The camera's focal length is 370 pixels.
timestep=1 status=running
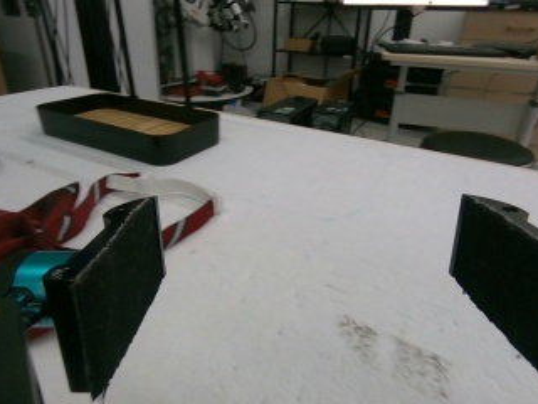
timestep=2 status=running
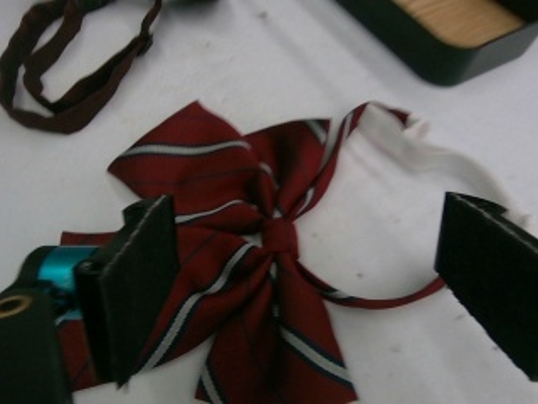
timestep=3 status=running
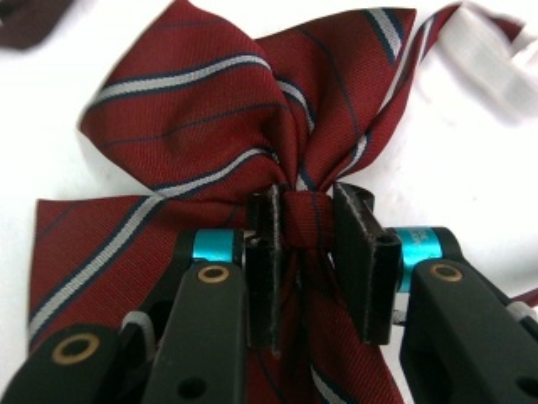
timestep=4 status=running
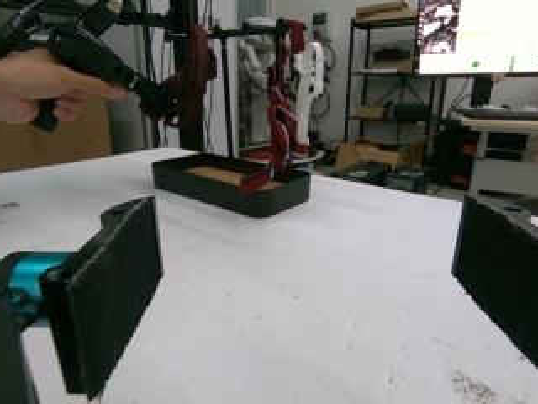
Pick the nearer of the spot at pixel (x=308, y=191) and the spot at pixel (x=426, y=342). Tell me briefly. The spot at pixel (x=426, y=342), I think.
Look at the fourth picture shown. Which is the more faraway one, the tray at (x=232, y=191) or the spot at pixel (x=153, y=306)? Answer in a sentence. I think the tray at (x=232, y=191).
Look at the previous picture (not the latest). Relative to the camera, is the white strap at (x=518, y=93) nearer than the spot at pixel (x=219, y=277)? no
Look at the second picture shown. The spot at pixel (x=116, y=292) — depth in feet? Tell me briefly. Estimated at 0.2 feet.
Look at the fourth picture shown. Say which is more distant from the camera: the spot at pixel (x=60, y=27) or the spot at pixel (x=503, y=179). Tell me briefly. The spot at pixel (x=503, y=179), by depth.
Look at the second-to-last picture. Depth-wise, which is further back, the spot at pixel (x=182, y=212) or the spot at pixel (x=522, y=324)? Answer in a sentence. The spot at pixel (x=182, y=212) is deeper.
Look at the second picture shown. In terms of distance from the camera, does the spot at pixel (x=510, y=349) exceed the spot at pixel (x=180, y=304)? no
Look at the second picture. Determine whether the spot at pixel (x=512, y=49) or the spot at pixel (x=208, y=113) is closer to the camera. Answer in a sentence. Pretty sure it's the spot at pixel (x=208, y=113).
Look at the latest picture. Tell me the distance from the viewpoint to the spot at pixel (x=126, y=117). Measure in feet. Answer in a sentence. I'd say 7.6 feet.
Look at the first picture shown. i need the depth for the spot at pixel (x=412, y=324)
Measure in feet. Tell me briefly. About 0.6 feet from the camera.
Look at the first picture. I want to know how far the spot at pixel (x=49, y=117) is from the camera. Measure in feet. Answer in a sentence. It's about 1.3 feet away.
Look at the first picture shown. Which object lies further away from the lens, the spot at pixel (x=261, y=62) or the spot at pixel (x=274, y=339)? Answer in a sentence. The spot at pixel (x=261, y=62) is the more distant one.
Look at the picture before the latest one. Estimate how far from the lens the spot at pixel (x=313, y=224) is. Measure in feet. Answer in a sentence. I'd say 0.3 feet.
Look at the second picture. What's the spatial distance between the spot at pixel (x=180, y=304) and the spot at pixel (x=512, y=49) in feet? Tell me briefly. Somewhere around 0.8 feet.
